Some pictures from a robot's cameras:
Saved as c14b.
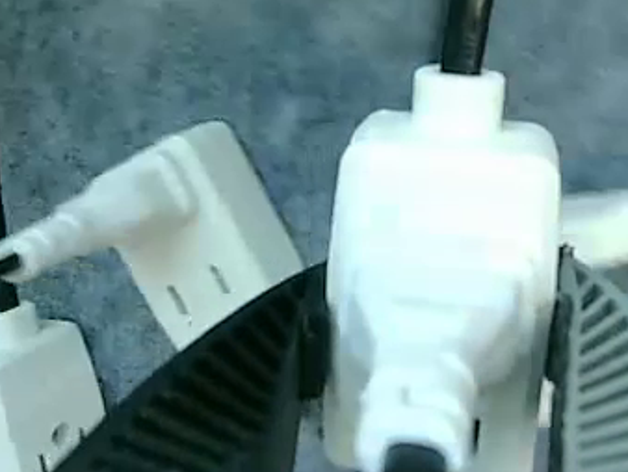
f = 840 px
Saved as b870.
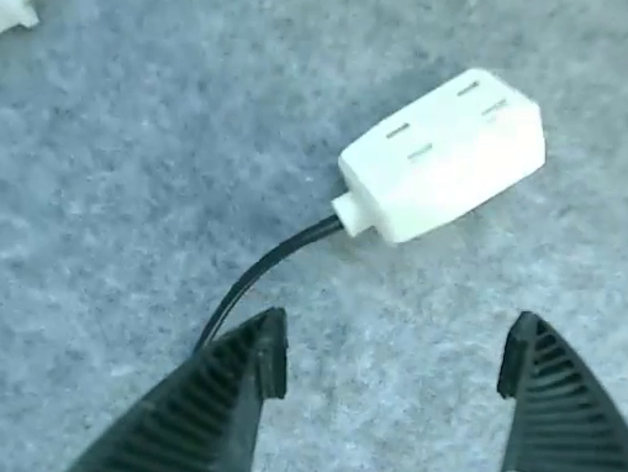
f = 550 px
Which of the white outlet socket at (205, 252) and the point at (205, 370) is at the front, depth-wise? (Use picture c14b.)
The point at (205, 370) sits closer.

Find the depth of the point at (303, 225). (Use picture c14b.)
About 189 mm from the camera.

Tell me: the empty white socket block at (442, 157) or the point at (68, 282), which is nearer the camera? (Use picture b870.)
Going with the empty white socket block at (442, 157).

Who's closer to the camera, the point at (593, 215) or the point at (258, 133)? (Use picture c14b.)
The point at (593, 215), by the look of it.

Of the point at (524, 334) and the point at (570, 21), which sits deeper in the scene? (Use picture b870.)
The point at (570, 21).

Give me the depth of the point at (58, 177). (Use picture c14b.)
Close to 219 mm.

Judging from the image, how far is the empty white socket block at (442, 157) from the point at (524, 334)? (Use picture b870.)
Around 48 mm.

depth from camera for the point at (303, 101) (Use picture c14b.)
Close to 183 mm.

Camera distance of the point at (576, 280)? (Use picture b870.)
Around 164 mm.

